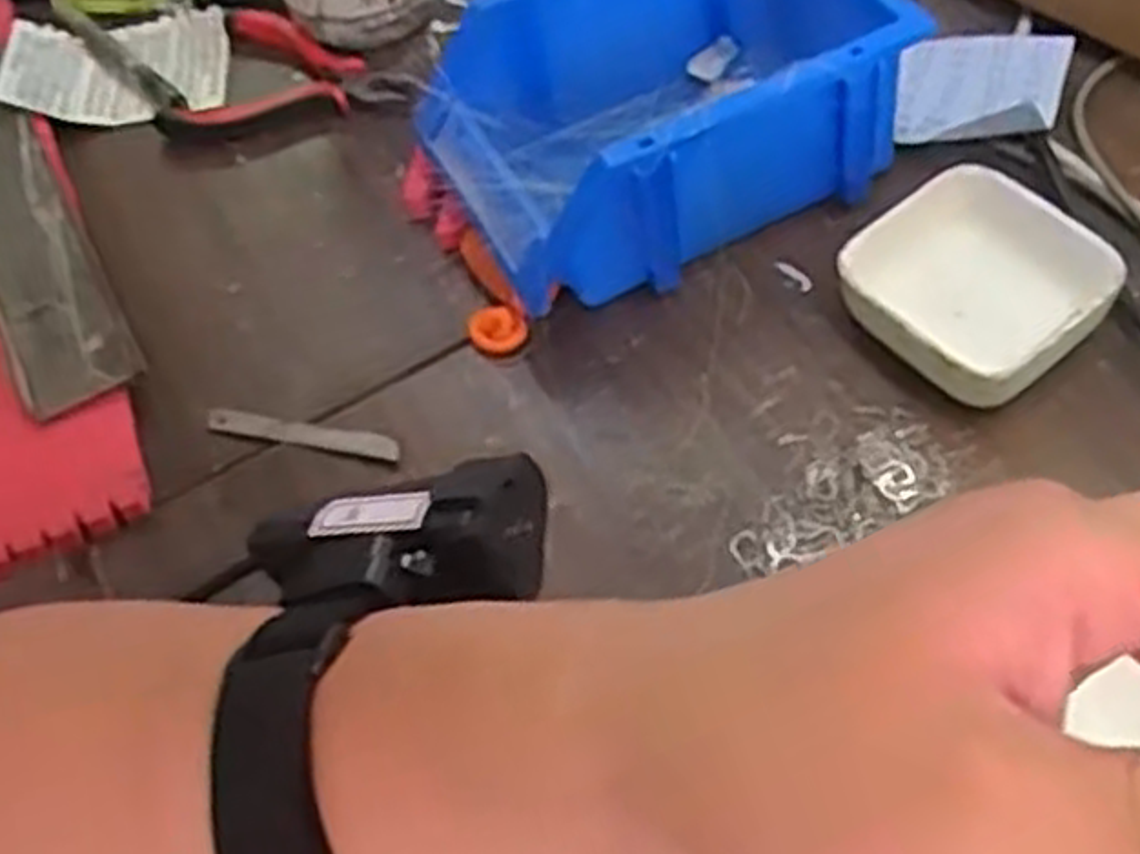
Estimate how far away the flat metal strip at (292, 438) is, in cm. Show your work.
Edges: (206, 417), (400, 452)
True size across the line of sight ≈ 7.3 cm
Size in pixels = √((400 - 206)² + (452 - 417)²) = 197 px
Focal length ≈ 1250 px
Distance from the camera = focal length · true size / size in pixels = 1250 · 7.3 / 197 = 46.3 cm
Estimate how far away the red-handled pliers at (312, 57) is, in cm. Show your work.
Edges: (158, 115), (420, 79)
True size across the line of sight ≈ 12.8 cm
Size in pixels = √((420 - 158)² + (115 - 79)²) = 264 px
Distance from the camera = focal length · true size / size in pixels = 1250 · 12.8 / 264 = 60.6 cm
